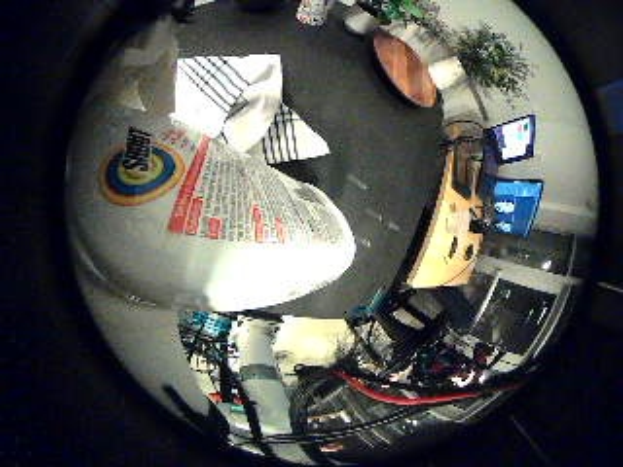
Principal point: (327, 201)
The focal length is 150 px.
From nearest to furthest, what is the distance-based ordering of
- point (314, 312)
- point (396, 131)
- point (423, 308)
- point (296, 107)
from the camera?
point (296, 107) < point (314, 312) < point (396, 131) < point (423, 308)

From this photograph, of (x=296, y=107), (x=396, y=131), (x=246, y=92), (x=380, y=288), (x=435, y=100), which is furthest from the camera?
(x=435, y=100)

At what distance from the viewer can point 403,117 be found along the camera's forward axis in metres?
0.338

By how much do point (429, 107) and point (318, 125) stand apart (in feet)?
1.439

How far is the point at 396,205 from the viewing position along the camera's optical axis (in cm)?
34.4

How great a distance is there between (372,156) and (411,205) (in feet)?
0.609

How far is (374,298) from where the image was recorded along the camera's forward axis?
1.161ft

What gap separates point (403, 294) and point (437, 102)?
1.891m

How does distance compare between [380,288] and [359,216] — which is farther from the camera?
[380,288]

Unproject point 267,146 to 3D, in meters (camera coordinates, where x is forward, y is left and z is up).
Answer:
(0.201, 0.095, 0.077)

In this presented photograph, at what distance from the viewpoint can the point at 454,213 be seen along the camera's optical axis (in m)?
0.484

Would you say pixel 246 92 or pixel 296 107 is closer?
pixel 246 92

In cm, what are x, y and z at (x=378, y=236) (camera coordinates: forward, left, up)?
(32.9, -11.3, -9.0)

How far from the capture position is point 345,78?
260mm

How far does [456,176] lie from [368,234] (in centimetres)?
53.3

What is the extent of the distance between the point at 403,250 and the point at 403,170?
224 mm

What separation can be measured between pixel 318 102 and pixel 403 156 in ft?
0.807

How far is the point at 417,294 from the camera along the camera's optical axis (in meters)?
1.581

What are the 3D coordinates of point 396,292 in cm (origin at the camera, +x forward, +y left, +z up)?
(134.3, -71.8, -104.2)

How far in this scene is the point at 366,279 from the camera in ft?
1.085

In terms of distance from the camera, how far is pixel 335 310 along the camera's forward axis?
30.3 centimetres

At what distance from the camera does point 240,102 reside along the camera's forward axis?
140mm

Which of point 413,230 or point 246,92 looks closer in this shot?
point 246,92
